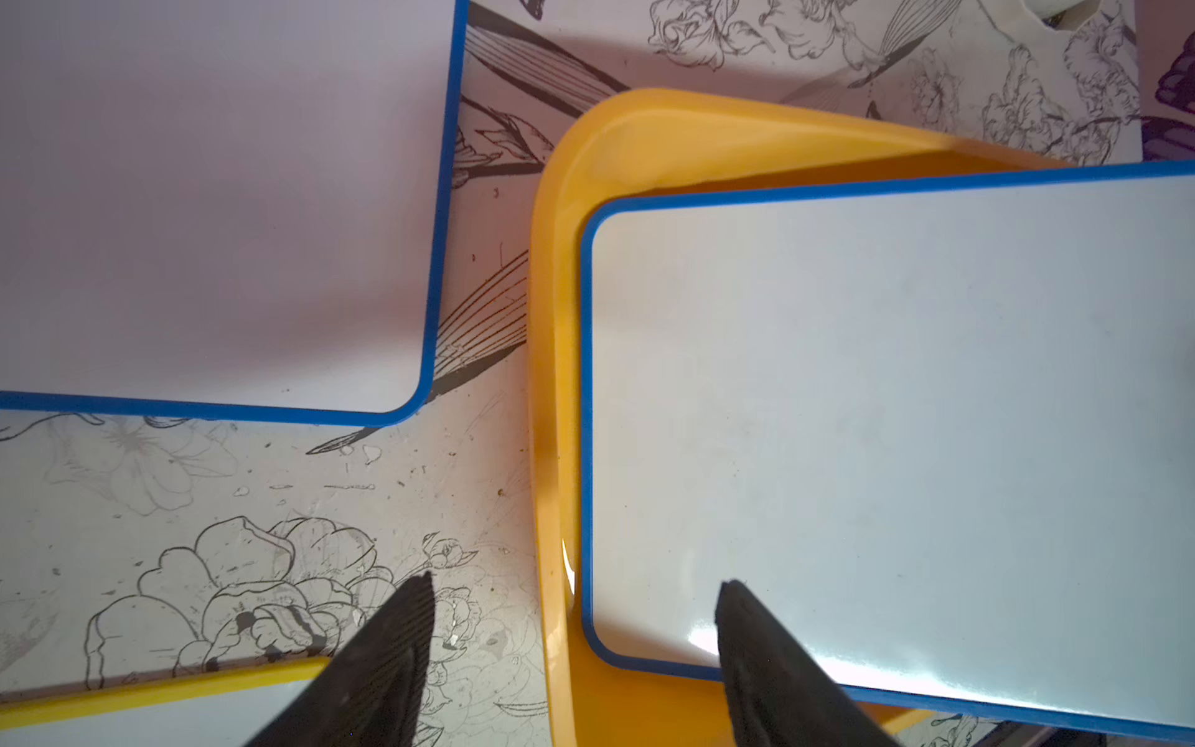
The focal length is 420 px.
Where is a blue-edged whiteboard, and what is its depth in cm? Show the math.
Position in the image: (905, 421)
Edges: (888, 184), (888, 703)
Span in the image = 703 − 184 = 519 px
True span ≈ 20.6 cm
Depth = focal length × true span ÷ span in the image = 420 × 20.6 ÷ 519 = 16.7 cm
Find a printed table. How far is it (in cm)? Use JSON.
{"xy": [388, 505], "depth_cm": 18.2}
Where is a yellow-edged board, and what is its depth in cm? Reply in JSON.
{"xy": [162, 710], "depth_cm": 15.7}
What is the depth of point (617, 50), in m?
0.211
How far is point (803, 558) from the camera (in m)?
0.184
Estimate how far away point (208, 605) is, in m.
0.162
